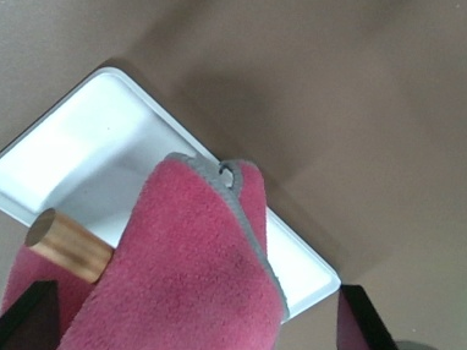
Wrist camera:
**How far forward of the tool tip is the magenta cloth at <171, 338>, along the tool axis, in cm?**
0.9 cm

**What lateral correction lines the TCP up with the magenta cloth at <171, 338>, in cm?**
Left 1.1 cm

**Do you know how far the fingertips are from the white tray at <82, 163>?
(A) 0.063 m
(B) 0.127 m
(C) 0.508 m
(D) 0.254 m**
B

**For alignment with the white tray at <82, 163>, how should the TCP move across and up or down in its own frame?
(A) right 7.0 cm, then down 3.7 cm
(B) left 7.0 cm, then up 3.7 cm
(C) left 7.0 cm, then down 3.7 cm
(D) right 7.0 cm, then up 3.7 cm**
B

